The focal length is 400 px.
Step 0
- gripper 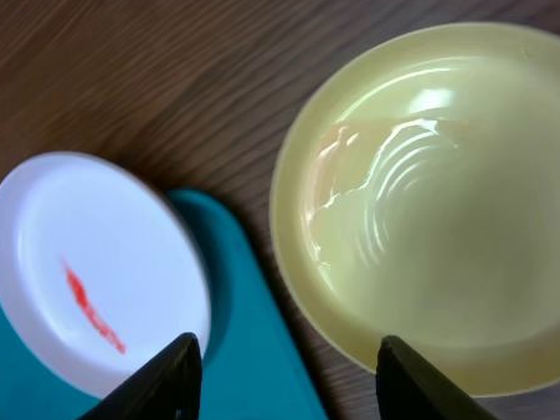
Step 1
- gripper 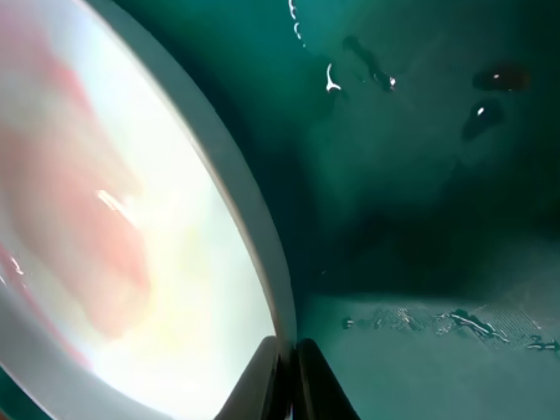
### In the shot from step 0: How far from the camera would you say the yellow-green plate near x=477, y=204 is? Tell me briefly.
Around 21.6 cm.

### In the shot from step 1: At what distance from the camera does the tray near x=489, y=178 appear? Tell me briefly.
I'd say 8.2 cm.

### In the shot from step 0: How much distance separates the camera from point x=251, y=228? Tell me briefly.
Roughly 26.8 cm.

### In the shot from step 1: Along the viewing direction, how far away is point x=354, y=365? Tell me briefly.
11.9 cm.

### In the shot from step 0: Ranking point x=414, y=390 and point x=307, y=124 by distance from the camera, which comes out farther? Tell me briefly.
Point x=307, y=124 is further away.

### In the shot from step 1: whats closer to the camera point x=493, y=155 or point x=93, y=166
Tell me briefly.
Should be point x=493, y=155.

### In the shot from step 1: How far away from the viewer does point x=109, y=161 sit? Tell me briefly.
Around 12.2 cm.

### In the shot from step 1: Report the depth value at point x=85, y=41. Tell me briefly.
Maybe 10.6 cm.

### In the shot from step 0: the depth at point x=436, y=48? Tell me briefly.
20.2 cm, roughly.

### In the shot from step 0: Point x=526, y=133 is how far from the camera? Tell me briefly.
The depth is 20.3 cm.

